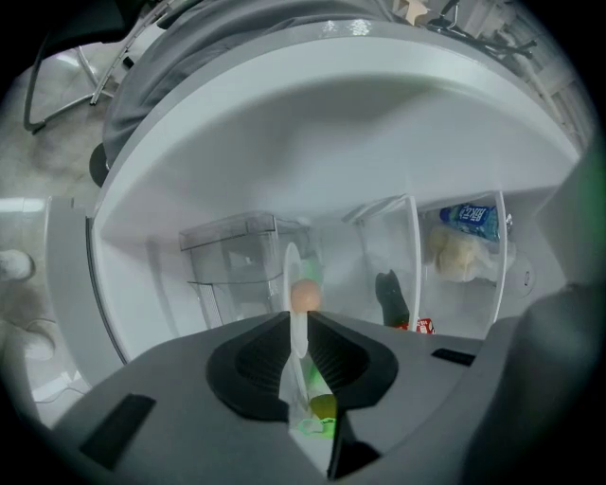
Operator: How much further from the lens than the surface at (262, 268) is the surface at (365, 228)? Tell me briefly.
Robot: It's 246 mm deeper.
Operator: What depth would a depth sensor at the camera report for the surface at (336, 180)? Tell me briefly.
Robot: The depth is 95 mm.
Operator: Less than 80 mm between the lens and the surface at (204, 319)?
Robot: nope
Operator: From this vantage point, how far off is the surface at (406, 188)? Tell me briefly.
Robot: The surface at (406, 188) sits about 126 mm away.
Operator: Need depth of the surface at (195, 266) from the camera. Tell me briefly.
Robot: Looks like 181 mm.
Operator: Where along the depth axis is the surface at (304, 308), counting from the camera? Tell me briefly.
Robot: Depth: 166 mm.
